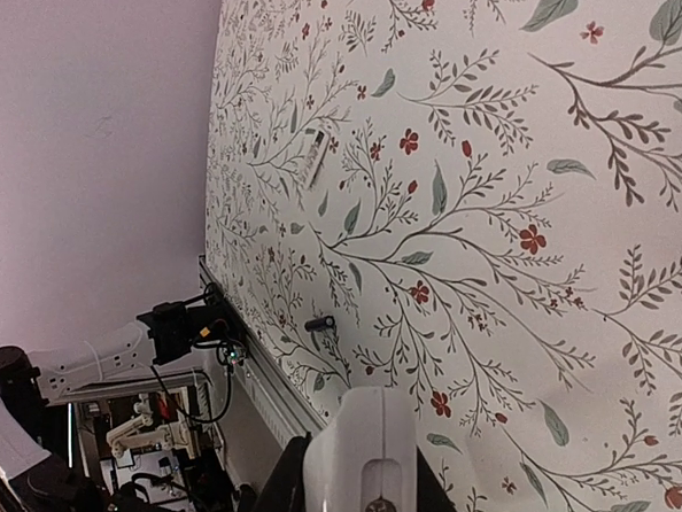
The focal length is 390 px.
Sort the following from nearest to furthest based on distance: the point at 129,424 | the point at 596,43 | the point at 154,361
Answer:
the point at 596,43, the point at 154,361, the point at 129,424

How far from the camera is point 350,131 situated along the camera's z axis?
29.4cm

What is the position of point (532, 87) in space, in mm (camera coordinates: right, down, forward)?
(91, -81, 161)

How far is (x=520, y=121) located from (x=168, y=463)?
422.7cm

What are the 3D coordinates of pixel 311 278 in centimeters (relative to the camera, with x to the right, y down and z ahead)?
(-2.8, 2.1, 36.9)

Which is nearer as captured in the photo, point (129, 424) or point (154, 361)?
point (154, 361)

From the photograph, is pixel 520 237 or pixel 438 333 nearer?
pixel 520 237

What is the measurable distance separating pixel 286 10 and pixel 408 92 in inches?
9.62

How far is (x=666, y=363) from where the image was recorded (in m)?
0.116

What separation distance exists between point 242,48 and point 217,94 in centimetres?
14.0

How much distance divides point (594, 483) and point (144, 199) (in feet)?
2.634

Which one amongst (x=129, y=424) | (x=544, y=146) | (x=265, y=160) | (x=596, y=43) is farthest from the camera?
(x=129, y=424)

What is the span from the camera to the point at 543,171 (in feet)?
0.534

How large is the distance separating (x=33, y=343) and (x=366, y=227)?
31.79 inches

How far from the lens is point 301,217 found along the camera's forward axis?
37.6 centimetres

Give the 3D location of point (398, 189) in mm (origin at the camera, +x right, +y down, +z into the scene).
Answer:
(38, -43, 253)

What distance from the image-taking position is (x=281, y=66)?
0.395 meters

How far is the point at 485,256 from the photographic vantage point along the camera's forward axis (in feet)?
0.651

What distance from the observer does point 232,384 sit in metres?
0.681

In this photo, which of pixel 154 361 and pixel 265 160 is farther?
pixel 154 361

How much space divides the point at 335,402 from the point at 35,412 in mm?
401

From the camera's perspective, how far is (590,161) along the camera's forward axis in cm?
14.1

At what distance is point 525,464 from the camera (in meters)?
0.178
